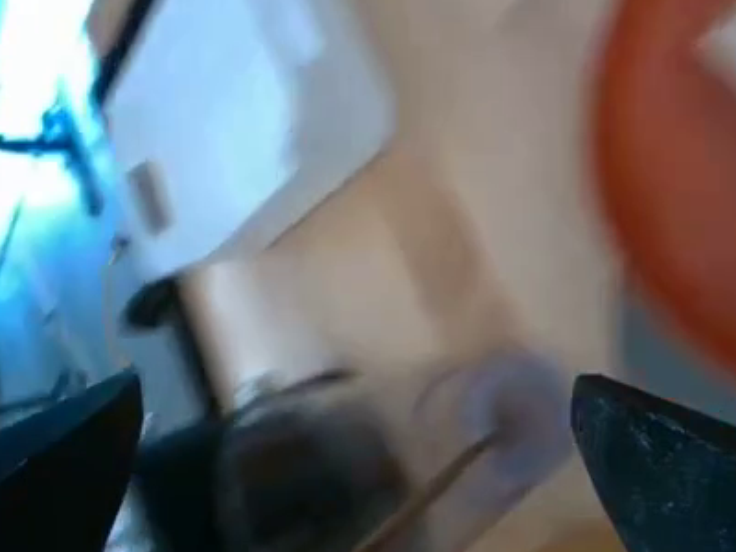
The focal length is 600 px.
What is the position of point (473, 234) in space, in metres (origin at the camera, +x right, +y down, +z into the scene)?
(0.052, -0.021, 0.309)

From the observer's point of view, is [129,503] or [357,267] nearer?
[129,503]

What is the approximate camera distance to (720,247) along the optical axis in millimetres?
227

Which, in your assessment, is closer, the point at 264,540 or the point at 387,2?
the point at 264,540

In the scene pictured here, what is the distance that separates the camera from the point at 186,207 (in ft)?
1.311

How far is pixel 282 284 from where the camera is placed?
0.426 meters

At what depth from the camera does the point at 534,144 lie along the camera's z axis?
28.1 centimetres

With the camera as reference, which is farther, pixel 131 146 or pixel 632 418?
pixel 131 146

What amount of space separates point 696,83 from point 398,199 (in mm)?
155

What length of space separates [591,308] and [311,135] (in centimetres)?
15.4

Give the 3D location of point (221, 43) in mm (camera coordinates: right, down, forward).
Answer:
(-82, -130, 328)

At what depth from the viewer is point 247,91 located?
337mm

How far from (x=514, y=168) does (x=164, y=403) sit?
0.435 metres

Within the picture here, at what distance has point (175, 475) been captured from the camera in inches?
11.24

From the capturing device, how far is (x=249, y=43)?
1.036 feet

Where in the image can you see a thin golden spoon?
[425,497]

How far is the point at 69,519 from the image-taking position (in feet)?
0.248

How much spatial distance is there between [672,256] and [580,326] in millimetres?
55
